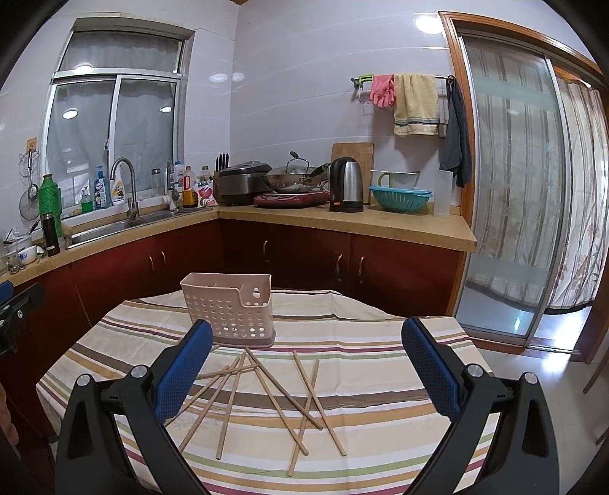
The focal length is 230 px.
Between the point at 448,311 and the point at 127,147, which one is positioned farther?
the point at 127,147

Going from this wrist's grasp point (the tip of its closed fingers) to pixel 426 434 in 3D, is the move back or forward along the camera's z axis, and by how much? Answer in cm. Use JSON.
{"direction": "forward", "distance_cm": 11.3}

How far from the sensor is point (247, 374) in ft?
1.275

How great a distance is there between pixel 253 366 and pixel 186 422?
0.174 metres

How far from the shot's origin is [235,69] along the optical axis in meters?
1.468

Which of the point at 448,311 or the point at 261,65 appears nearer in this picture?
the point at 448,311

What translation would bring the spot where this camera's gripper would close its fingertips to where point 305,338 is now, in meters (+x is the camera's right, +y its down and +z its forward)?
(-0.002, 0.142, 0.363)

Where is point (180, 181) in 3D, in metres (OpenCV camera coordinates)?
(-0.811, -0.494, 1.302)

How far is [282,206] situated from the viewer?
42.41 inches

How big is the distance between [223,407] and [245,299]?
23.7 centimetres

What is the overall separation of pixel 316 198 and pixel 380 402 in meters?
0.974

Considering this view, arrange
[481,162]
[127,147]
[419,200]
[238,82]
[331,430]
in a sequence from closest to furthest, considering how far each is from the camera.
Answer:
[331,430], [419,200], [481,162], [127,147], [238,82]

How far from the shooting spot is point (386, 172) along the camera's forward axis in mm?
984

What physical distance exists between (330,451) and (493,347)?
1.599 meters

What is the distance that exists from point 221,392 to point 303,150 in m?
1.405

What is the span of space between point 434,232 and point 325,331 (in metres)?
0.448

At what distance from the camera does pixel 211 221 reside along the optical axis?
1101 mm

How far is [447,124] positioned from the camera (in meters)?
0.844

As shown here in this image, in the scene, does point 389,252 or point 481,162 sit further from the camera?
point 481,162

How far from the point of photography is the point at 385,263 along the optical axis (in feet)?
2.443

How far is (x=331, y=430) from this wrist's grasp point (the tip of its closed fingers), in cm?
26.5

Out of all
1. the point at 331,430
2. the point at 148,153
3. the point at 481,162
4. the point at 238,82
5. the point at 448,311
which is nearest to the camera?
the point at 331,430

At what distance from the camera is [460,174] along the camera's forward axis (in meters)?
0.878

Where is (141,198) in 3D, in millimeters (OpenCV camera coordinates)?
(-1145, -408, 1293)

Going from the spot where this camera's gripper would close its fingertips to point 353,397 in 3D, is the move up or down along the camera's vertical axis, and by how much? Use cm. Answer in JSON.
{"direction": "down", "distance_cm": 19.8}

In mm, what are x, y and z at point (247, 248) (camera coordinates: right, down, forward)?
(-277, -40, 1085)

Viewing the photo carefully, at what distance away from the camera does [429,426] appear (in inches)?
10.02
